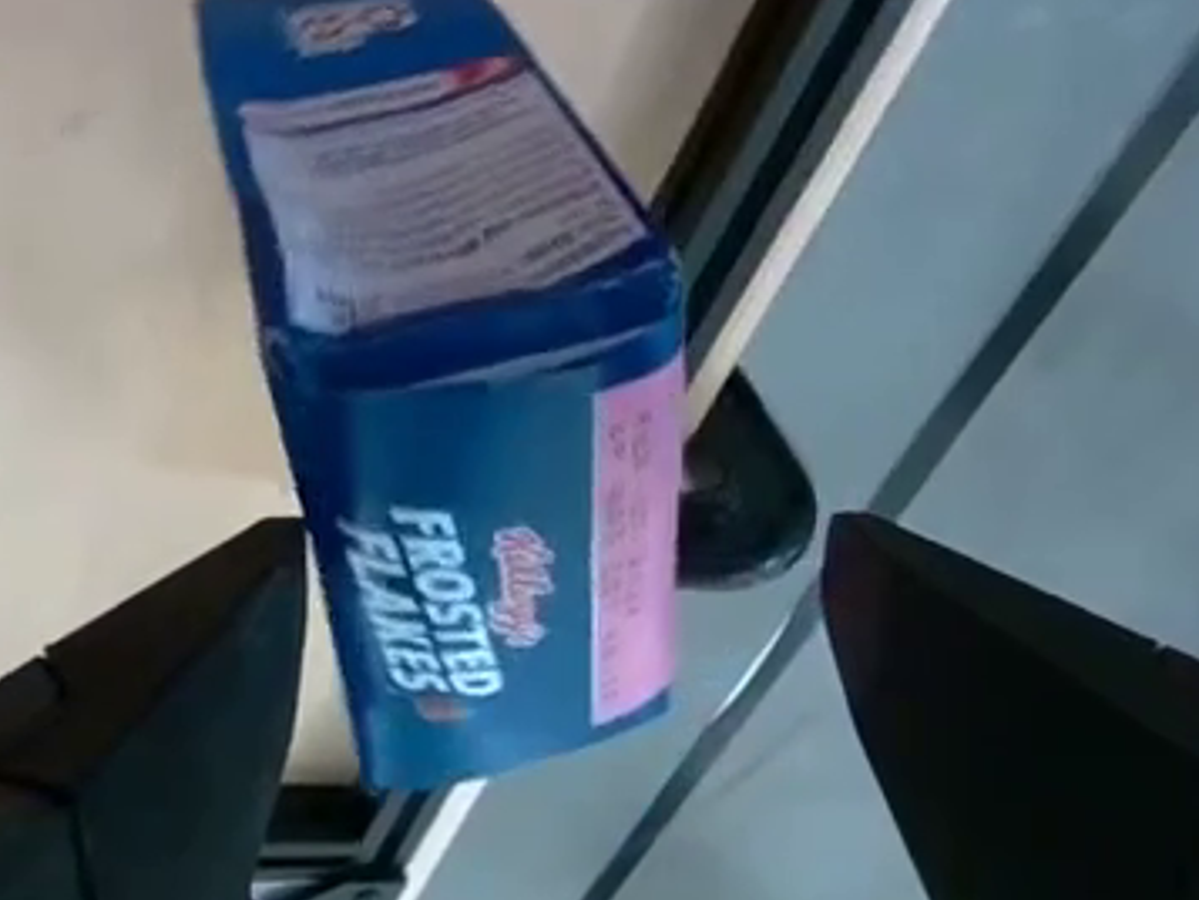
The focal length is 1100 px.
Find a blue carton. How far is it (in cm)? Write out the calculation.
Location: (465, 428)
Edge pixels: (266, 379), (684, 292)
Span in pixels = sqrt((684 - 266)^2 + (379 - 292)^2) = 427 px
Real span ≈ 4.0 cm
Depth = focal length * real span / span in pixels = 1100 * 4.0 / 427 = 10.3 cm
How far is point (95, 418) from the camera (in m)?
0.239
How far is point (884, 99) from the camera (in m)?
0.233
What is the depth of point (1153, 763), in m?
0.064
